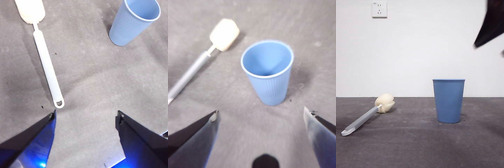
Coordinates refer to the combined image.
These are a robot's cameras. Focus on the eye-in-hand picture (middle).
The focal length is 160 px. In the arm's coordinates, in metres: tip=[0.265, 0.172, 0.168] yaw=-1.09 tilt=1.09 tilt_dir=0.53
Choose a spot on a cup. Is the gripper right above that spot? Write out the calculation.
Cup: at (268, 71)
Going straight down, the gripper lands at: (271, 165)
Gap right in the picture ~ 0.001 m
Gap up in the picture ~ 0.151 m
Picture right, in the arm's axes = (cos(yaw), sin(yaw)) = (cos(-1.09), sin(-1.09)) = (0.462, -0.887)
Picture up, in the arm's axes = (-sin(yaw), cos(yaw)) = (0.887, 0.462)
Move = gap right * picture right + gap up * picture up = 0.001 * (0.462, -0.887) + 0.151 * (0.887, 0.462) = (0.134, 0.069) m
Goal = tip + move = (0.265, 0.172) + (0.134, 0.069) = (0.399, 0.241) m
Distance to move = sqrt(0.134**2 + 0.069**2) = 0.151 m
Lined up (within 0.02 m)? 0.151 >= 0.02, so no
